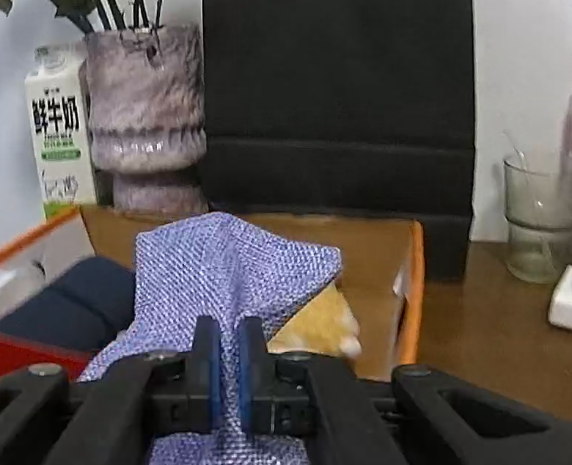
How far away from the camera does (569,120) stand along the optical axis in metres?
0.515

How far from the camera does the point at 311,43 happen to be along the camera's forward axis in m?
0.470

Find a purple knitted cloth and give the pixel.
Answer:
[226, 273]

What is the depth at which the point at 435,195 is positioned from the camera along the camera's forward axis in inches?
18.72

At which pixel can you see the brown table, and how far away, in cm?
[505,376], 36.0 cm

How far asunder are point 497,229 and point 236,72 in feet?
1.094

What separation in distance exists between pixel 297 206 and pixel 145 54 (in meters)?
0.208

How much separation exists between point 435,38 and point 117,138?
1.051ft

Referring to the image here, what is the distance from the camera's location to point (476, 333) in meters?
0.417

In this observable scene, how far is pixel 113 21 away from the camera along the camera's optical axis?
1.614 ft

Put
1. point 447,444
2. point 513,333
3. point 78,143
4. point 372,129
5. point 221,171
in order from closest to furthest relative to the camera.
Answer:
1. point 447,444
2. point 513,333
3. point 372,129
4. point 221,171
5. point 78,143

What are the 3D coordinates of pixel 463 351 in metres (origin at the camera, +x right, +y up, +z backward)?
(0.135, -0.091, -0.394)

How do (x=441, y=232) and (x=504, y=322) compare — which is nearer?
(x=504, y=322)

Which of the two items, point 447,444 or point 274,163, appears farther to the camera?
point 274,163

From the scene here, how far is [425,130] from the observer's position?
45.9cm

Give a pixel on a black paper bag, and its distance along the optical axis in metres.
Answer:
[340,68], 0.469 metres

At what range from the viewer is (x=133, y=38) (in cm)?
48.6

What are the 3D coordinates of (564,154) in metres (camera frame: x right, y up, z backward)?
(0.298, 0.078, -0.524)

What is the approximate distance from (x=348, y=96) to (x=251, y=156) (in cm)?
10.9

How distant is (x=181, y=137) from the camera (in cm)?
53.6
